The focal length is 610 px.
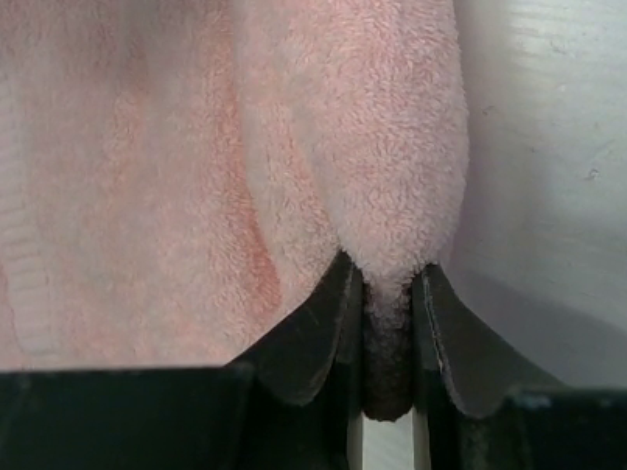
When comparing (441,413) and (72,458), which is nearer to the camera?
(72,458)

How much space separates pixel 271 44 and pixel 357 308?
6.7 cm

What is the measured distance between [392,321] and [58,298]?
0.491ft

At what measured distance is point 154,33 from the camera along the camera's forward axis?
0.182m

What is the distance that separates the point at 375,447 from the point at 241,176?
0.278 ft

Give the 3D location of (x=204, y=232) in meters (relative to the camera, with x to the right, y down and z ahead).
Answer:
(-0.029, -0.001, 0.171)

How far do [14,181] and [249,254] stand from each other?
0.118 meters

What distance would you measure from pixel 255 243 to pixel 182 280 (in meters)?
0.029

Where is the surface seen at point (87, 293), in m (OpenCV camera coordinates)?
(-0.074, 0.019, 0.217)

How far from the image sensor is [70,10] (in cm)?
20.3

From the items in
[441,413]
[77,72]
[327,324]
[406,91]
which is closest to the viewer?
[441,413]

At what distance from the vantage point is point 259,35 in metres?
0.146

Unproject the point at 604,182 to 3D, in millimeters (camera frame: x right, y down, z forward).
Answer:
(66, -12, 132)

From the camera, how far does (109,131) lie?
0.201 metres

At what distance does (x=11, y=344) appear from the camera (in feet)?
0.860

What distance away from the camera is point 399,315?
12.4 cm

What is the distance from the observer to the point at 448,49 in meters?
0.128

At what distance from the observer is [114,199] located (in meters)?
0.202

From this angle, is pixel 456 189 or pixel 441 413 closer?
pixel 441 413

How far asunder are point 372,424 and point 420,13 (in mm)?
113

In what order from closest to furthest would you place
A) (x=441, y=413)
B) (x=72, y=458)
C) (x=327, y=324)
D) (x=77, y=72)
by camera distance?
1. (x=72, y=458)
2. (x=441, y=413)
3. (x=327, y=324)
4. (x=77, y=72)

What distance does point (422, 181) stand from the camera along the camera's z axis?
123mm

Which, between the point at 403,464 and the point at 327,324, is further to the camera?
the point at 403,464
